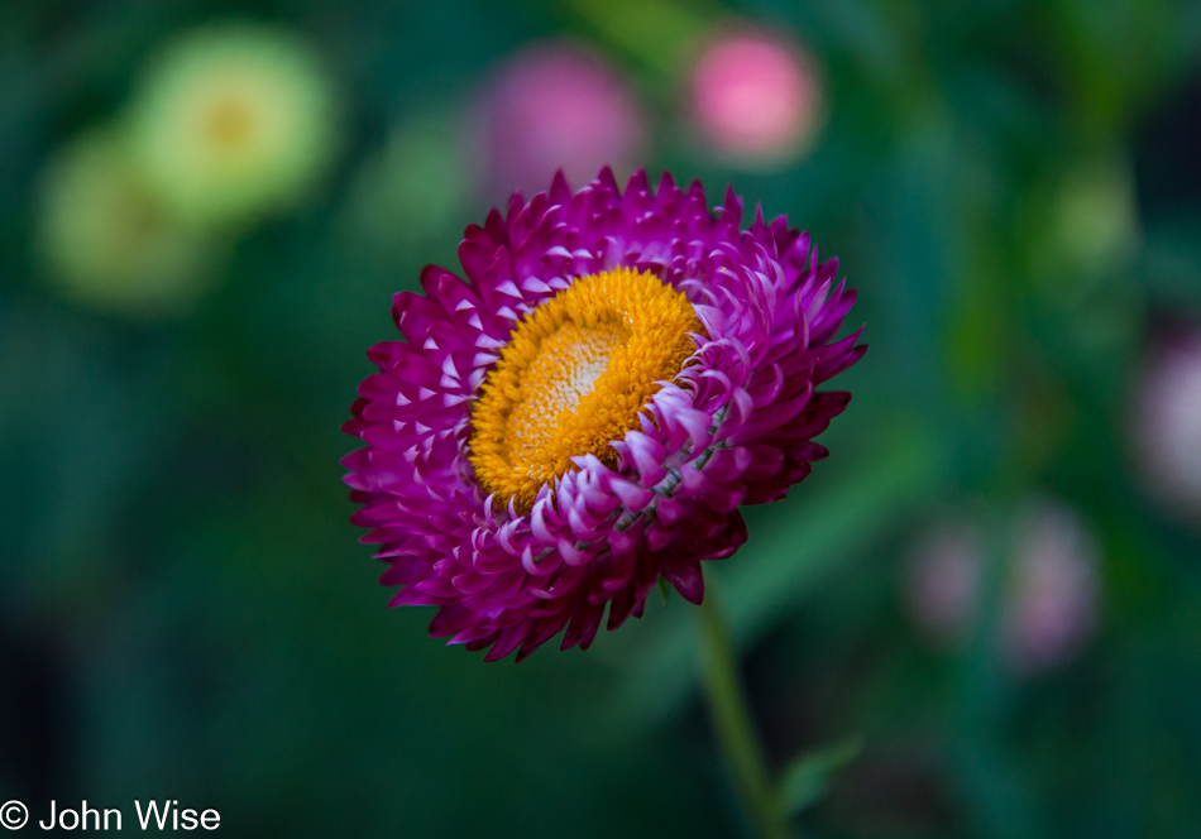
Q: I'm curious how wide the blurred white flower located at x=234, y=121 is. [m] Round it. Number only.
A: 0.04
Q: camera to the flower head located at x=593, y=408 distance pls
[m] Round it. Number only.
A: 0.14
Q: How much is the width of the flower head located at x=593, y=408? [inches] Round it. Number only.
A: 2
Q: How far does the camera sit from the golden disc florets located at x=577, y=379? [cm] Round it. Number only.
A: 15
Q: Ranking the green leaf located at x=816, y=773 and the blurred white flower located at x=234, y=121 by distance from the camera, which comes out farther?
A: blurred white flower
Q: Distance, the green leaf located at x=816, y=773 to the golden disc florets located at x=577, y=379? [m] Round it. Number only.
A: 0.05
